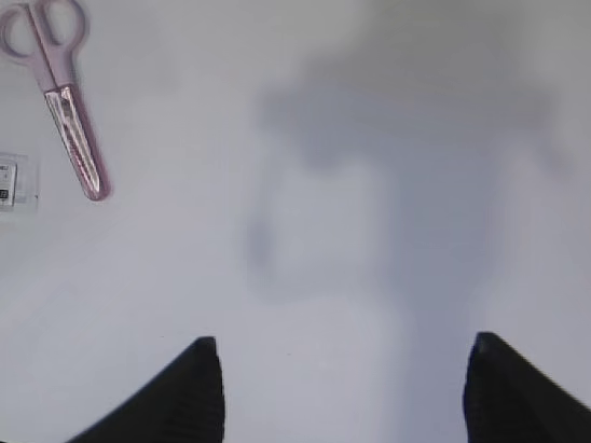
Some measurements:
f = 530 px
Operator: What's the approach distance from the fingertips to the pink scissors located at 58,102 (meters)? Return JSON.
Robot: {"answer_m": 0.226}
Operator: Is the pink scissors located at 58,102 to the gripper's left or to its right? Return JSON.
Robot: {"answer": "left"}
